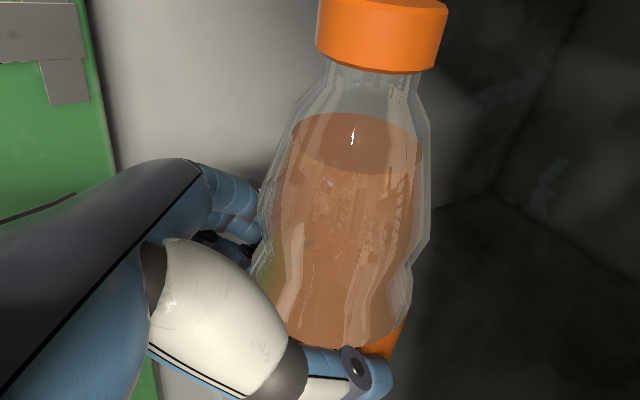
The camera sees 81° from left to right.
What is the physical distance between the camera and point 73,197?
0.084 metres

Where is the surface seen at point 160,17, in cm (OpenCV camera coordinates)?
(-7.9, -9.0, 18.5)

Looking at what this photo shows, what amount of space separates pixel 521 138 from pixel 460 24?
0.218 meters

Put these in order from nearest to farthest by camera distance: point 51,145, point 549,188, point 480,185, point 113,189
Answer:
point 113,189 → point 51,145 → point 549,188 → point 480,185

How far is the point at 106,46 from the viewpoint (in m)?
0.179

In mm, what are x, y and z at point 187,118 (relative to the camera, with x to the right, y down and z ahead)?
(-78, -48, 221)

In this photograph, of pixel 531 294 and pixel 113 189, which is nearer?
pixel 113 189

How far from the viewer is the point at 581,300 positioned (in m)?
0.359

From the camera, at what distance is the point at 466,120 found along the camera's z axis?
1.254 feet

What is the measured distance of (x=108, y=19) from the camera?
0.174 m

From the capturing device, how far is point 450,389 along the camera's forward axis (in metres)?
0.264

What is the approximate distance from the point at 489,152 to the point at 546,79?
3.87 inches

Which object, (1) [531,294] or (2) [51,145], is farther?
(1) [531,294]

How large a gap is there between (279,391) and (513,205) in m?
0.479

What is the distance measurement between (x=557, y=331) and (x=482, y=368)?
0.093m

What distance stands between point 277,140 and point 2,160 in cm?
15.2

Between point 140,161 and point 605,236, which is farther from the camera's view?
point 605,236

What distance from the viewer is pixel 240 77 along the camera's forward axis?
0.225 m

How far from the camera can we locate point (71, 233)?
2.55 inches

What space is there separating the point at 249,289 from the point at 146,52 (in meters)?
0.160

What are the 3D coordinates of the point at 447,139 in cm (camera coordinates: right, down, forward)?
(13.1, -6.2, 38.3)

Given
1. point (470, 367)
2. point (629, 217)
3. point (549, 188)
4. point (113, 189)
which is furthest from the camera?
point (549, 188)

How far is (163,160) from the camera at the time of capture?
109 millimetres
